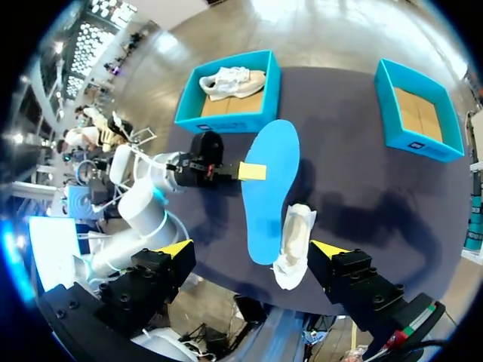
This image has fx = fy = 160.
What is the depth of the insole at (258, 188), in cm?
25.8
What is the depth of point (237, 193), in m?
0.577
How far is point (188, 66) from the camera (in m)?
1.999
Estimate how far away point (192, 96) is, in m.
0.585
